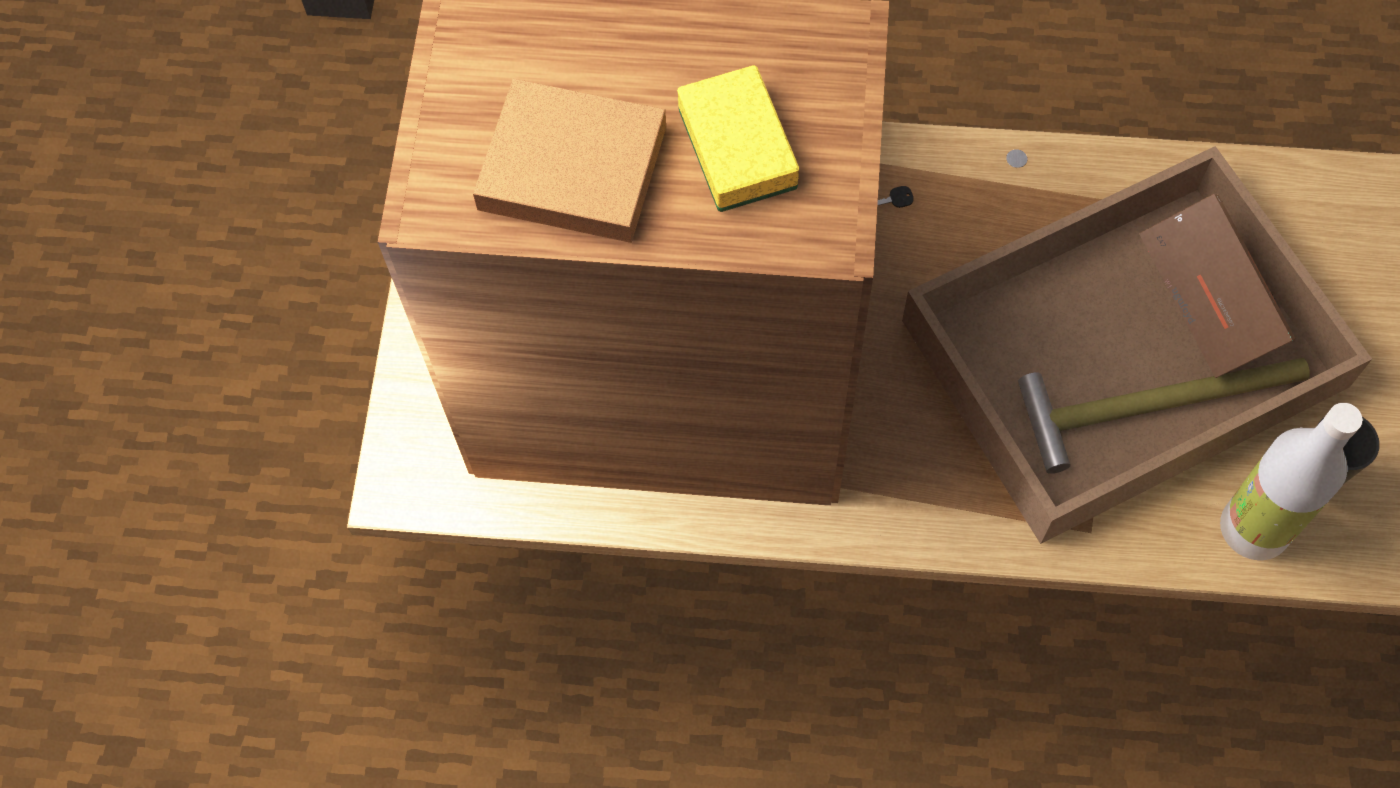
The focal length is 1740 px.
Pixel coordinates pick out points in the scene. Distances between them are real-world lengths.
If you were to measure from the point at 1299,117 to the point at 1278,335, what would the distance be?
1071mm

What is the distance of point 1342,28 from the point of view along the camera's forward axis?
2857 millimetres

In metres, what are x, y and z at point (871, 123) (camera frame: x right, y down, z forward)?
(0.144, -0.228, 1.463)

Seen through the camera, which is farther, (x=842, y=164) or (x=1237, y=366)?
(x=1237, y=366)

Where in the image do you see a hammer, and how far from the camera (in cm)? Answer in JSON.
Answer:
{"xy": [1140, 403], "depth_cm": 190.0}

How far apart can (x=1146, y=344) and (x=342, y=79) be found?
148.5 cm

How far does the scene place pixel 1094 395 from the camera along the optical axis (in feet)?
6.34

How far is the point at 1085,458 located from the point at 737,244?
649 mm

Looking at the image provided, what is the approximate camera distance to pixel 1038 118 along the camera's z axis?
2799 millimetres

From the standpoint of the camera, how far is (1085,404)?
74.88 inches

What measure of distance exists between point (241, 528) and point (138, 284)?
451 mm

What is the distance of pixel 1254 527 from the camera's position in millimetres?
1788

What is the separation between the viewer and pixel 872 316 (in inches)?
77.91

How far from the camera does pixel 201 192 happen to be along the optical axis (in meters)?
2.77

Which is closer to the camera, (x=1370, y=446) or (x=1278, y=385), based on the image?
(x=1370, y=446)

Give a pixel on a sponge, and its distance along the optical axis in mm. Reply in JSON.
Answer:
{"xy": [738, 138], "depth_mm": 1422}

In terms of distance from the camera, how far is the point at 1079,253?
200.3 centimetres

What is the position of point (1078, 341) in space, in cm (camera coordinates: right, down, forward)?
(42.6, -5.9, 195.8)

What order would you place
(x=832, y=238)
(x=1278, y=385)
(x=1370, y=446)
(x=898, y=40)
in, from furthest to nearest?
(x=898, y=40)
(x=1278, y=385)
(x=1370, y=446)
(x=832, y=238)
